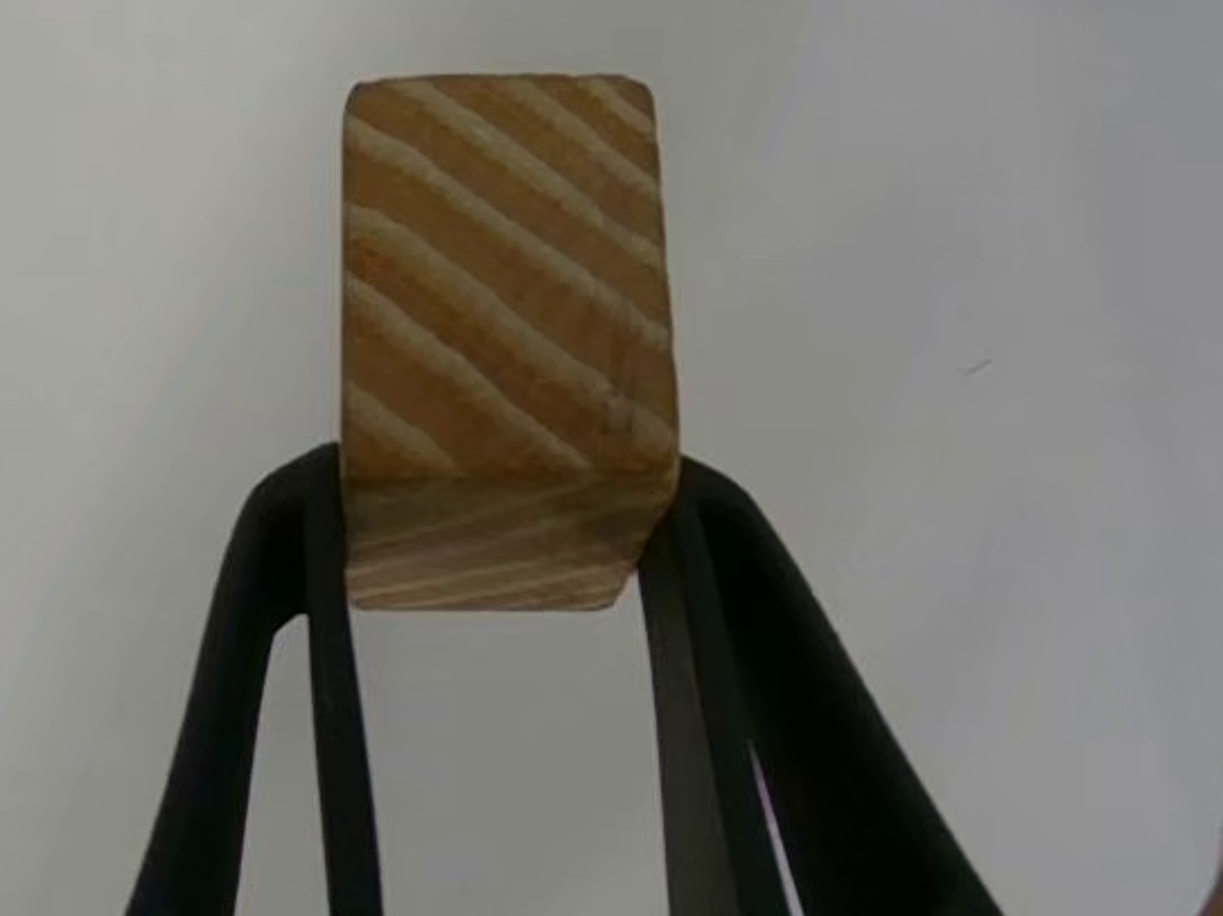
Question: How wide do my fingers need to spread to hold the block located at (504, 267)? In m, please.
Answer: 0.025

